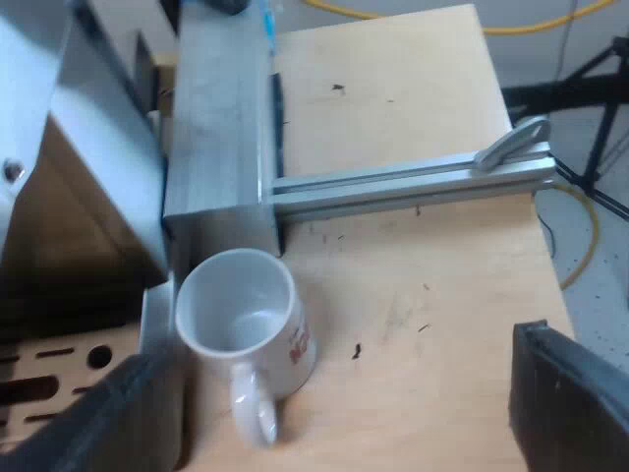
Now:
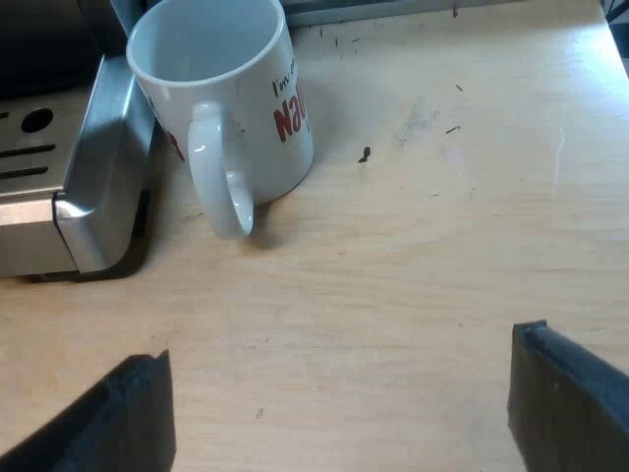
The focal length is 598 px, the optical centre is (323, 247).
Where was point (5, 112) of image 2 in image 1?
[71, 347]
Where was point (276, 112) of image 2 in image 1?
[291, 351]
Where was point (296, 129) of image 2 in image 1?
[304, 350]
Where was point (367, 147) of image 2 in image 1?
[357, 344]
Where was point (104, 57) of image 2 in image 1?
[145, 292]
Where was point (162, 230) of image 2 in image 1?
[201, 427]
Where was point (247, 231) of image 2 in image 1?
[272, 440]
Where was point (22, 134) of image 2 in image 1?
[89, 371]
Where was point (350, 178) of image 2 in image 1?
[347, 374]
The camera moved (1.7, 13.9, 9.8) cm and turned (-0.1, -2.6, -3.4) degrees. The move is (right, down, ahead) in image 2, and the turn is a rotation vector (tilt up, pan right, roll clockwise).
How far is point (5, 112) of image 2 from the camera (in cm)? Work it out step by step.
In image 1: (71, 347)
Lens distortion: small
Without the rotation = (71, 347) rotated by (0.1, 2.6, 3.4) degrees = (97, 330)
Parallax in y = 330 - 112 = 218 px
Pixels from centre = 330 - 247 = 83 px
Depth = (focal length * move down - pixels from centre * move ahead) / parallax = (598 * 13.9 - 83 * 9.8) / 218 = (8312.2 - 813.4) / 218 = 7498.8 / 218 = 34.4 cm
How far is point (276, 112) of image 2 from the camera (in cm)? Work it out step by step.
In image 1: (291, 351)
Lens distortion: small
Without the rotation = (291, 351) rotated by (0.1, 2.6, 3.4) degrees = (312, 348)
Parallax in y = 348 - 112 = 236 px
Pixels from centre = 348 - 247 = 101 px
Depth = (focal length * move down - pixels from centre * move ahead) / parallax = (598 * 13.9 - 101 * 9.8) / 236 = (8312.2 - 989.8) / 236 = 7322.4 / 236 = 31.0 cm
